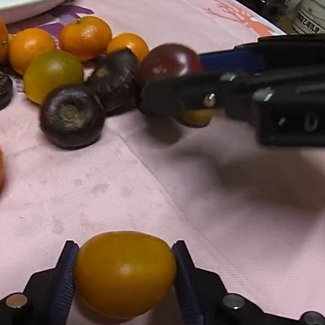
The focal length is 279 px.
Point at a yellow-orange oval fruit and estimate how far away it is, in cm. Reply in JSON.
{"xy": [124, 273], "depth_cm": 9.2}
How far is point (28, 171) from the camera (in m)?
0.15
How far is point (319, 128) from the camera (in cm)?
7.0
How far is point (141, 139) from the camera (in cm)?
17.4
